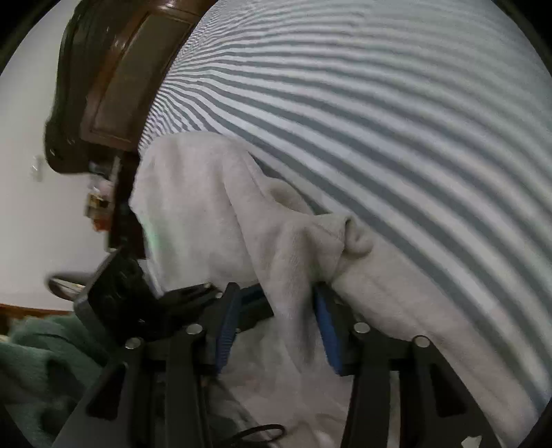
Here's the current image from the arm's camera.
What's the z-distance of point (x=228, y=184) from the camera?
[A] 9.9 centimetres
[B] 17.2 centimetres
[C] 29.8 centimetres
[B] 17.2 centimetres
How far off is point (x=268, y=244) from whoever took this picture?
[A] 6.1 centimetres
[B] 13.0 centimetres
[B] 13.0 centimetres
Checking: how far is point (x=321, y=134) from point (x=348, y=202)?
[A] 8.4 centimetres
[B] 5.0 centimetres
[B] 5.0 centimetres
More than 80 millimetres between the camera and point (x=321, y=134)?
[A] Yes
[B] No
[A] Yes
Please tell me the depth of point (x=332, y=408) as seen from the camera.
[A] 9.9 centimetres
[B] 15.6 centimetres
[A] 9.9 centimetres
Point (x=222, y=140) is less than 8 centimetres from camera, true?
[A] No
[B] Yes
[A] No
